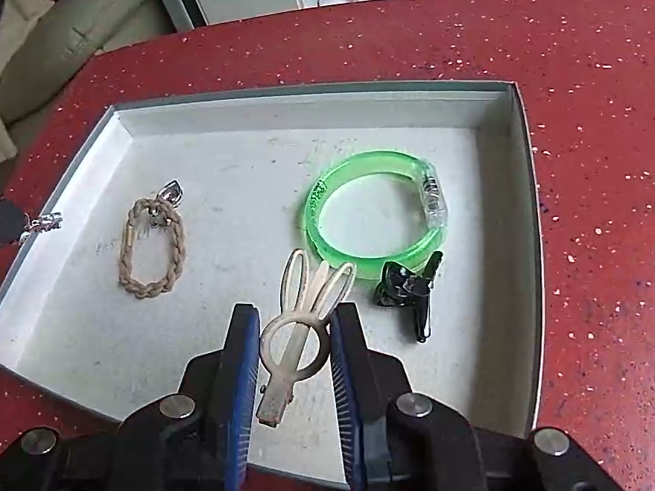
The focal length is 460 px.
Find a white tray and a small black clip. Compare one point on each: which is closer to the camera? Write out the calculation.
White tray: pixel (247, 157), depth ~ 30.0 cm
Small black clip: pixel (400, 288), depth ~ 19.5 cm
Compare the depths: 19.5 < 30.0
Closer: small black clip
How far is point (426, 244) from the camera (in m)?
0.206
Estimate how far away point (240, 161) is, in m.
0.299
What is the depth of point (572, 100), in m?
0.256
